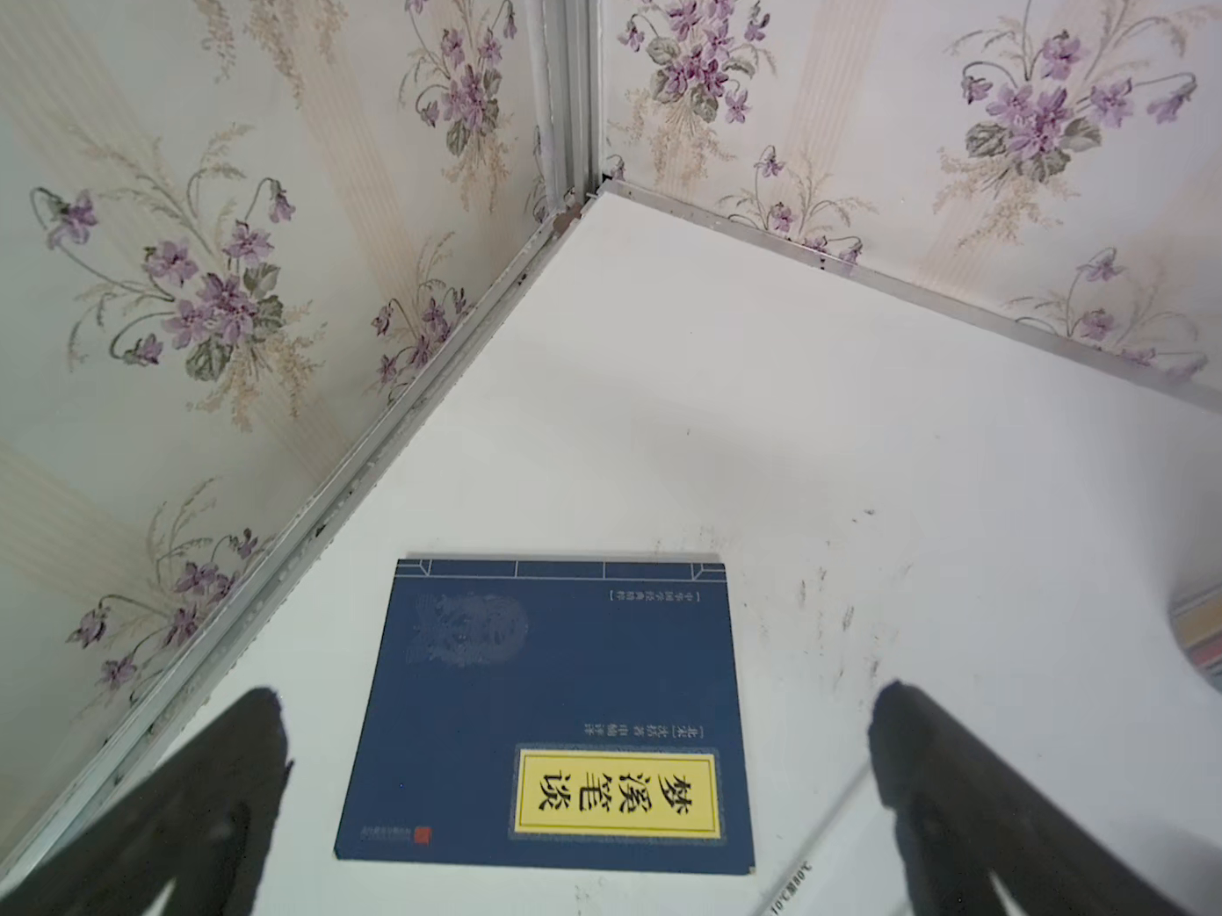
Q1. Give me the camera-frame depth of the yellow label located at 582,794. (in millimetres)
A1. It's roughly 266 millimetres from the lens.

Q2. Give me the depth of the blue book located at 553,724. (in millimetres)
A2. It's roughly 283 millimetres from the lens.

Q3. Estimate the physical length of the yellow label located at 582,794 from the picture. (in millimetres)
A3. Probably 90 millimetres.

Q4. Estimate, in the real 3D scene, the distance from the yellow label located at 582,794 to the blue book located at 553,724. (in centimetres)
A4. Approximately 3.0 centimetres.

